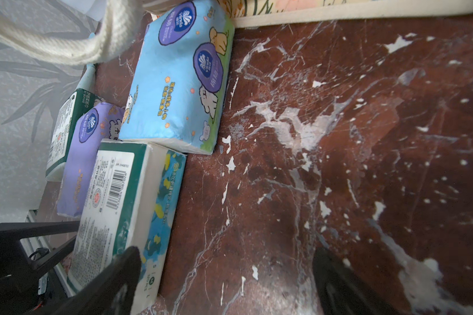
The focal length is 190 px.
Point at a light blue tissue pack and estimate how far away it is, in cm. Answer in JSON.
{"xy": [177, 93], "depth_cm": 15.7}
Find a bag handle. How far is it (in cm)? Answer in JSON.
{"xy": [99, 48], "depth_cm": 10.0}
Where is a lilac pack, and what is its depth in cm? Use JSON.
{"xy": [99, 124], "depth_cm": 23.8}
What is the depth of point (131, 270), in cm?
8.7
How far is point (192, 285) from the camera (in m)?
0.173
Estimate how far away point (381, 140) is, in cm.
11.8
